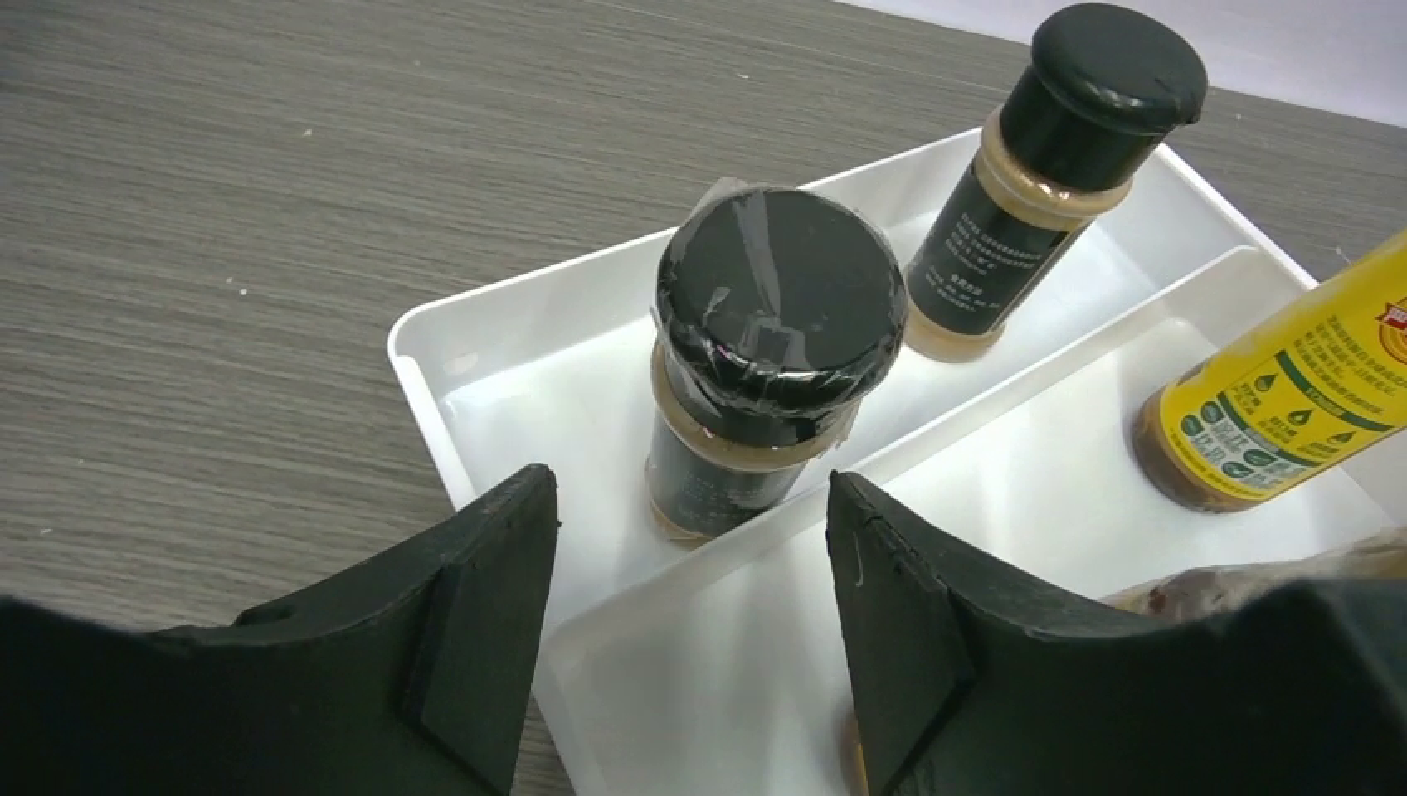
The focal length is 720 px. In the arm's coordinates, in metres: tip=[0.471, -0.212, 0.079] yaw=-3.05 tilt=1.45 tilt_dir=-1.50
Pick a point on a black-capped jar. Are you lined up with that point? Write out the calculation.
Black-capped jar: at (778, 286)
Where the gripper would land if lowered vertically: (691, 488)
Offset right in the picture ≈ 0.006 m
Offset up in the picture ≈ 0.010 m
Picture right, in the arm's axes = (cos(yaw), sin(yaw)) = (cos(-3.05), sin(-3.05)) = (-0.996, -0.091)
Picture up, in the arm's axes = (-sin(yaw), cos(yaw)) = (0.091, -0.996)
Move = offset right × picture right + offset up × picture up = 0.006 × (-0.996, -0.091) + 0.010 × (0.091, -0.996) = (-0.005, -0.011) m
Target = tip + move = (0.471, -0.212) + (-0.005, -0.011) = (0.466, -0.223) m
Length of the move = √((-0.005)² + (-0.011)²) = 0.012 m
Lined up (within 0.02 m)? 0.012 < 0.02, so yes
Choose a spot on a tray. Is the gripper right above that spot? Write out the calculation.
Tray: at (691, 687)
Where the gripper would land if lowered vertically: (691, 488)
Offset right in the picture ≈ 0.008 m
Offset up in the picture ≈ -0.029 m
Picture right, in the arm's axes = (cos(yaw), sin(yaw)) = (cos(-3.05), sin(-3.05)) = (-0.996, -0.091)
Picture up, in the arm's axes = (-sin(yaw), cos(yaw)) = (0.091, -0.996)
Move = offset right × picture right + offset up × picture up = 0.008 × (-0.996, -0.091) + (-0.029) × (0.091, -0.996) = (-0.011, 0.028) m
Target = tip + move = (0.471, -0.212) + (-0.011, 0.028) = (0.460, -0.184) m
Length of the move = √((-0.011)² + 0.028²) = 0.030 m
Lined up (within 0.02 m)? 0.030 ≥ 0.02, so no
